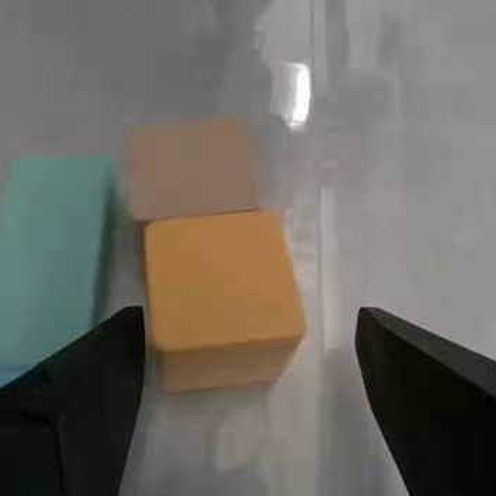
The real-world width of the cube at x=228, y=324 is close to 29mm.
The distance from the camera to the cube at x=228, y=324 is 90mm.
